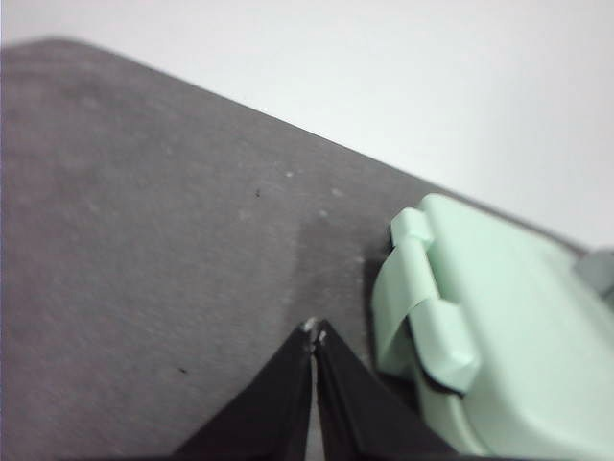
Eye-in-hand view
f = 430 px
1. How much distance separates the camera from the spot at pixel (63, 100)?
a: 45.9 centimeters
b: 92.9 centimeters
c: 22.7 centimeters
a
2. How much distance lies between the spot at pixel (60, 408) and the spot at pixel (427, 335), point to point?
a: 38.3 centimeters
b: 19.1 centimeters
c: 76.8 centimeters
b
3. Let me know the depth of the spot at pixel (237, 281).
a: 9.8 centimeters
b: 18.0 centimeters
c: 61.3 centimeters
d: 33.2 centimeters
d
